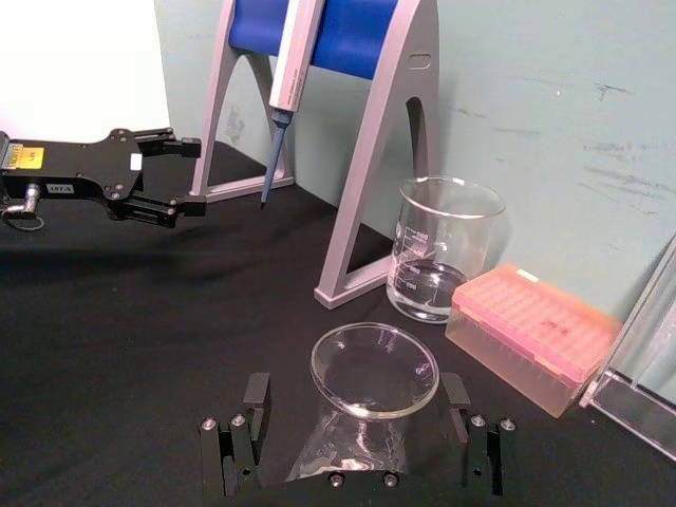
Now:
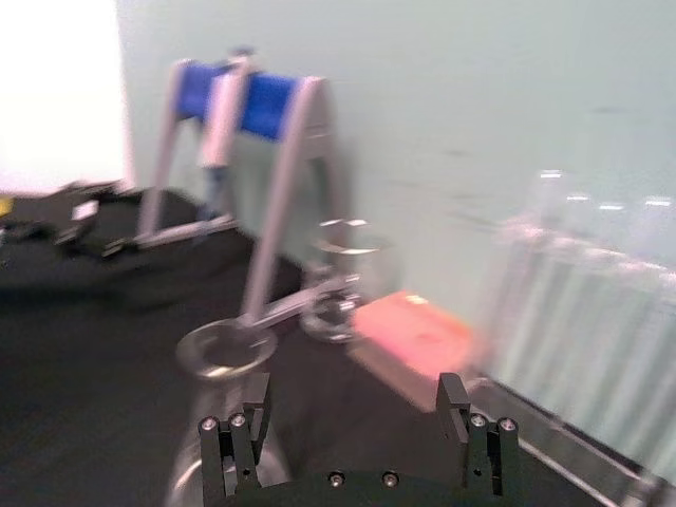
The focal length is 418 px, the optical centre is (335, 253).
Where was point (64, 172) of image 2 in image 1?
[105, 123]
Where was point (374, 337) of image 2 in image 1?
[483, 322]
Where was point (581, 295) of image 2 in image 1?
out of view
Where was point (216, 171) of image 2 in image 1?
[280, 117]
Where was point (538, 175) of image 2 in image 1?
out of view
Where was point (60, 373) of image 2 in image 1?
[117, 354]
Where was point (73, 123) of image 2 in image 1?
[112, 68]
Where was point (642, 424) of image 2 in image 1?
out of view
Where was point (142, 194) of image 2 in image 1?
[199, 144]
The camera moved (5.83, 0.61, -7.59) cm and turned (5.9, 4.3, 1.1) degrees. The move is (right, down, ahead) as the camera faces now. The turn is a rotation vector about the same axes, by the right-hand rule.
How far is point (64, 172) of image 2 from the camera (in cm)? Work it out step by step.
Match in image 1: (105, 123)
Lens distortion: small
With the camera's turn undone = (105, 123) rotated by (-5.9, -4.3, -1.1) degrees = (67, 169)
Parallax in x = 67 − 64 = 3 px, too small to triangulate
Estimated depth ≈ 103.9 cm
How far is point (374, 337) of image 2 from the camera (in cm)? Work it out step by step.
Match in image 1: (483, 322)
Lens distortion: small
With the camera's turn undone = (483, 322) rotated by (-5.9, -4.3, -1.1) degrees = (453, 362)
Parallax in x = 453 − 374 = 79 px
Pixels from centre = 453 − 335 = 118 px
Depth = (focal length × move right − pixels from centre × move ahead) / parallax = (418 × 5.83 − 118 × (-7.59)) / 79 = (2436.94 − (-895.62)) / 79 = 3332.56 / 79 = 42.2 cm
